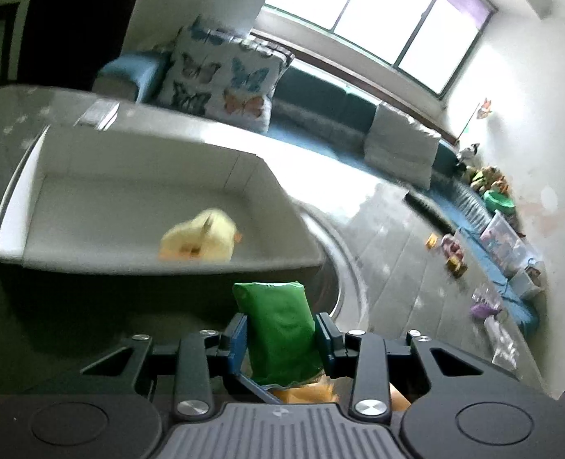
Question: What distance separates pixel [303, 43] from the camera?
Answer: 7.2 feet

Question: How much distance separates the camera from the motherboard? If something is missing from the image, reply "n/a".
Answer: n/a

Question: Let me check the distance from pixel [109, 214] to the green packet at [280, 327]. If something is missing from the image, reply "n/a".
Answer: 0.8 feet

